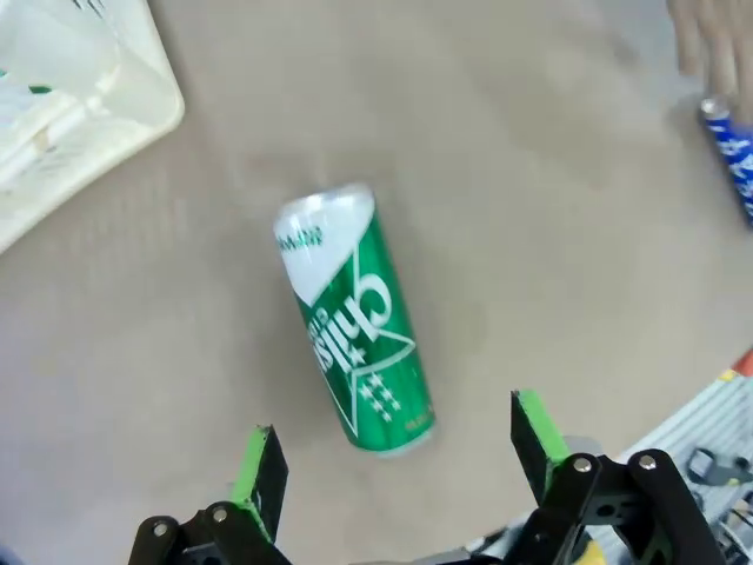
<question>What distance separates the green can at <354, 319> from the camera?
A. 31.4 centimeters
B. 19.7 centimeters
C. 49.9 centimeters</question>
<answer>B.</answer>
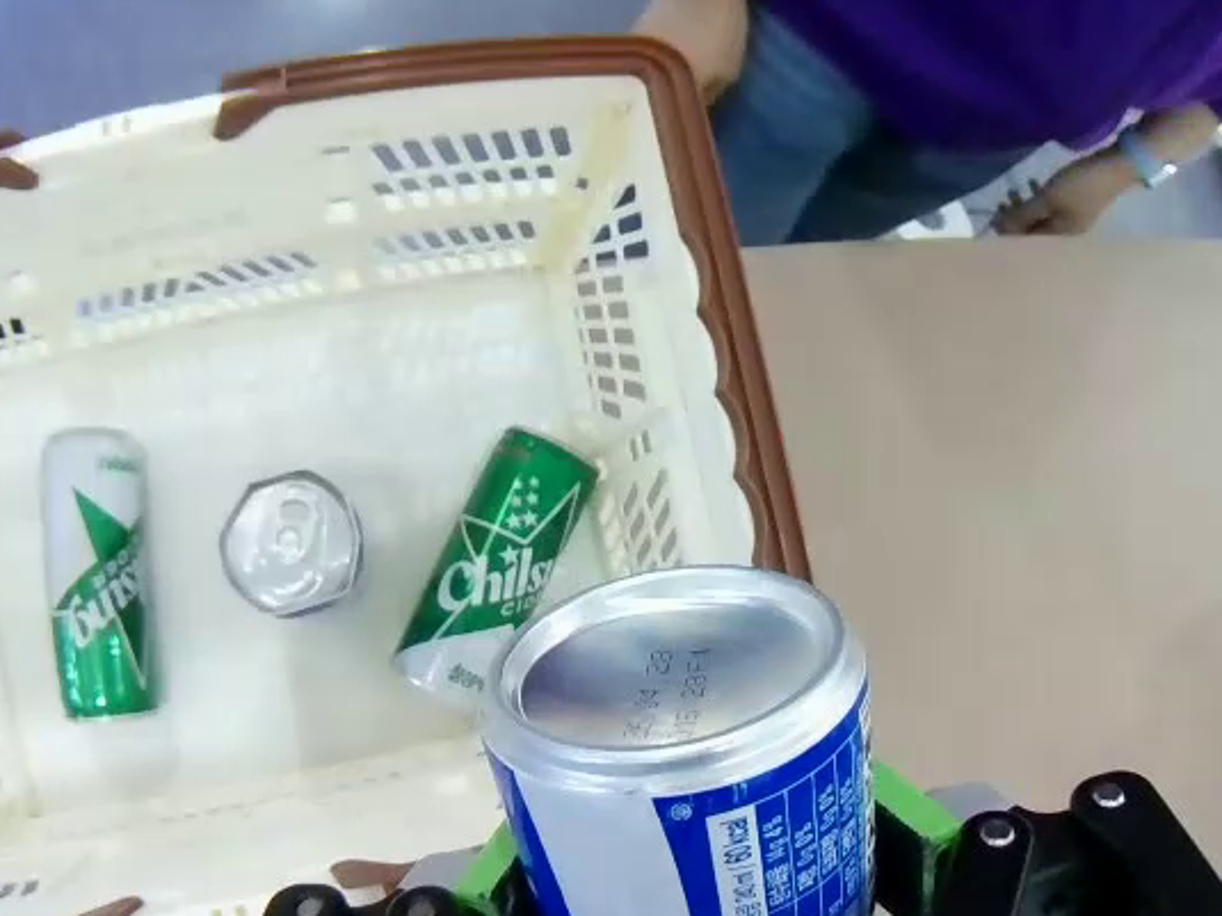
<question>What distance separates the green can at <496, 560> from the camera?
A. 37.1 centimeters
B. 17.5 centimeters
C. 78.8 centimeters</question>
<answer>A.</answer>
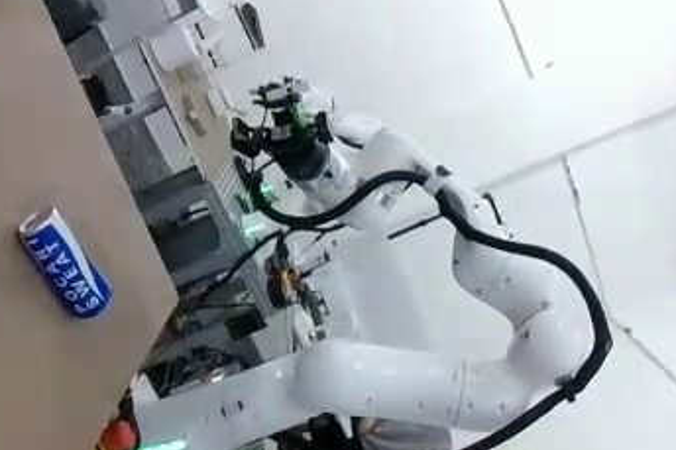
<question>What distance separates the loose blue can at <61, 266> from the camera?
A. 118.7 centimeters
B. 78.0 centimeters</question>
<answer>B.</answer>
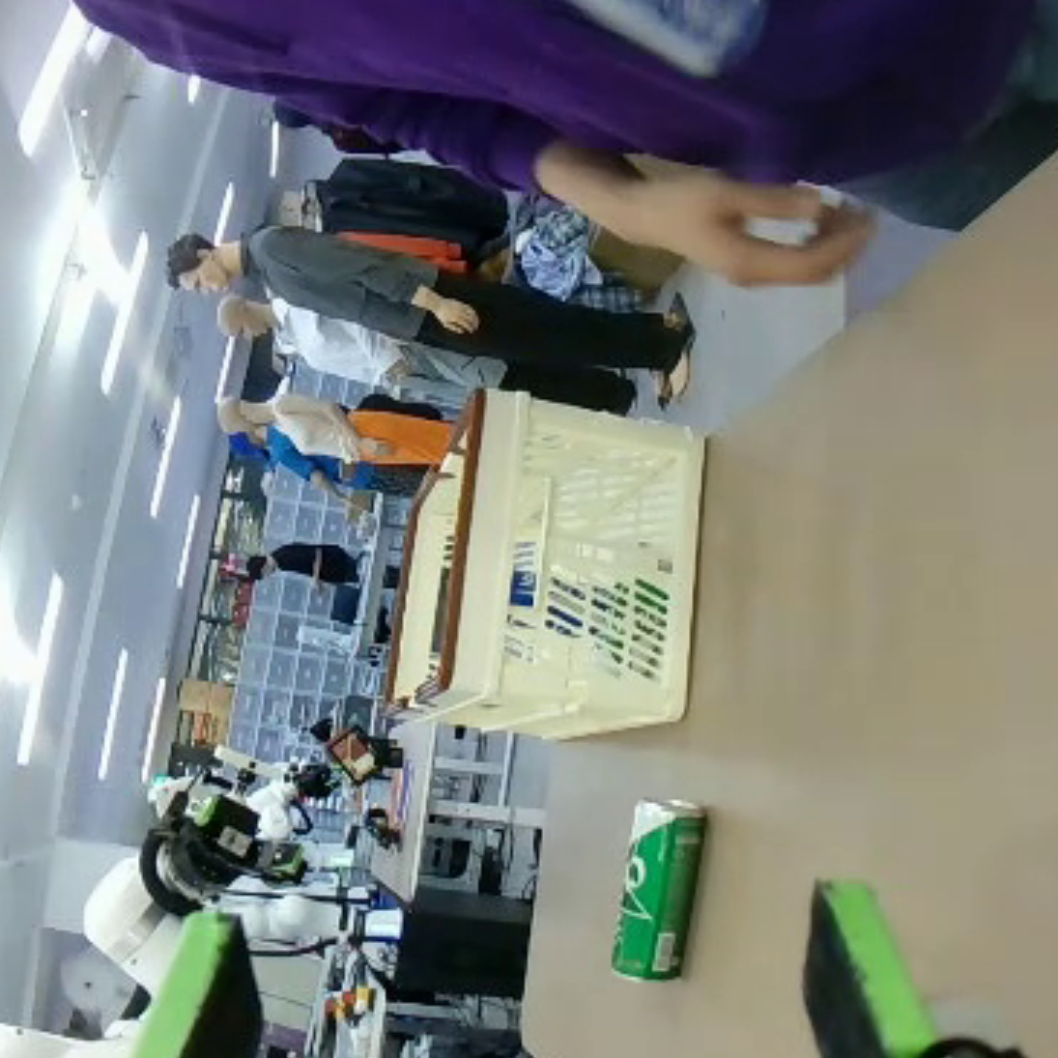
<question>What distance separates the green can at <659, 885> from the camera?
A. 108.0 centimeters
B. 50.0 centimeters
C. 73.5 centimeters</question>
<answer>C.</answer>
